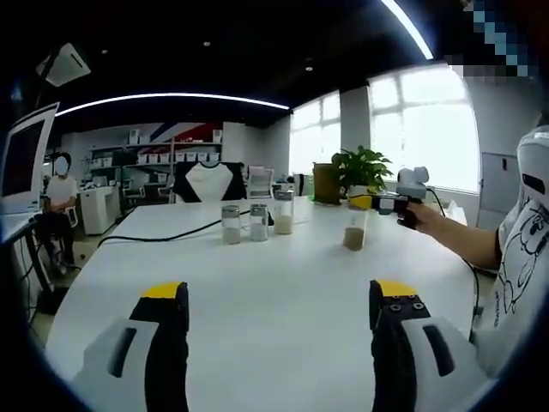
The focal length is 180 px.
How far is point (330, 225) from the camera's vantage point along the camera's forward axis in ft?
2.060

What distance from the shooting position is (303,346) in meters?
0.146

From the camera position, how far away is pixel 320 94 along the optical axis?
323.7cm

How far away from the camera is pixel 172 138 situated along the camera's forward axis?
4.177 metres

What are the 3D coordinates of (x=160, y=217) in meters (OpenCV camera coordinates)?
(-0.488, 0.056, 0.622)

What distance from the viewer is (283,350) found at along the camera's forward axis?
140 millimetres

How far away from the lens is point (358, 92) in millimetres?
2504

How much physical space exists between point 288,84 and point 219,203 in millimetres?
3454

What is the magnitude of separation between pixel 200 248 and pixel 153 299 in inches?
13.27

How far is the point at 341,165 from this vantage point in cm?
105.8

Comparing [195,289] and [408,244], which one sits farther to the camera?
[408,244]

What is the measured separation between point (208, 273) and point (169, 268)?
8.1 centimetres

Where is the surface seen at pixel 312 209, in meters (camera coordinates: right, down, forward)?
(0.166, 0.030, 0.911)

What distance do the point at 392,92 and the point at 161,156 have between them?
5.391 metres

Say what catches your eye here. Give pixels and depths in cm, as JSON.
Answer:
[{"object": "long white desk", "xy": [283, 300], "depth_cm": 22.8}]

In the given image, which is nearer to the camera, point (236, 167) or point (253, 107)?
point (236, 167)

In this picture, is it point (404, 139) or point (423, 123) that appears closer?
point (423, 123)

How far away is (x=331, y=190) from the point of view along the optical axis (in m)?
1.094
